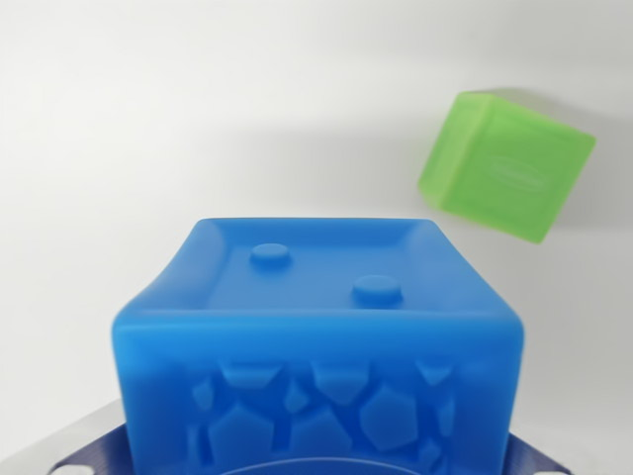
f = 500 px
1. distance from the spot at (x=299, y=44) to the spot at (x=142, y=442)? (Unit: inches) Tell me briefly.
approx 9.1 in
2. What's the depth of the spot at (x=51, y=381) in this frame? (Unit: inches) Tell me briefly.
Looks like 12.6 in.
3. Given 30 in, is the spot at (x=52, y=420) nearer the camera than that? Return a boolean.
True
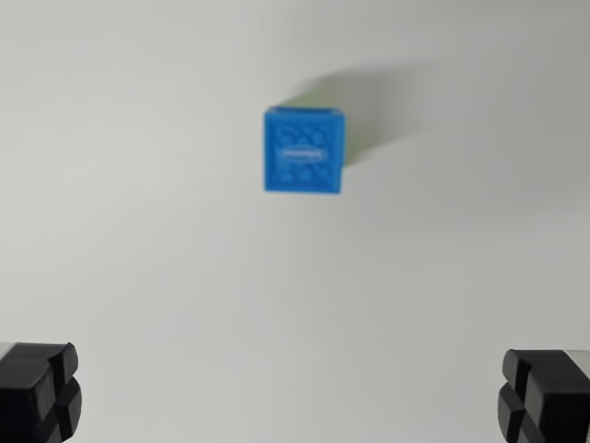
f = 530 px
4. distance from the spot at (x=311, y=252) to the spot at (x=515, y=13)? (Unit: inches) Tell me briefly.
approx 10.3 in
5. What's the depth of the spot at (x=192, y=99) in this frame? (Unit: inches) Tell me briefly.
Looks like 17.8 in.
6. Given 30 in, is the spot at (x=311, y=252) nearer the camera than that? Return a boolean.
True
